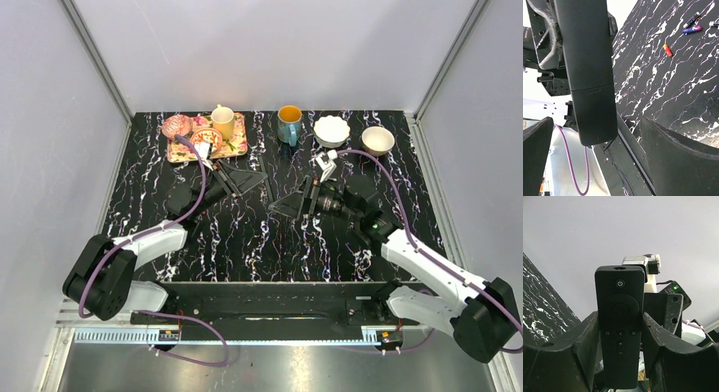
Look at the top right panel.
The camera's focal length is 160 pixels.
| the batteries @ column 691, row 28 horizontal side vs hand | right |
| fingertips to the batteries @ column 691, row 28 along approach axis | 30.0 centimeters |
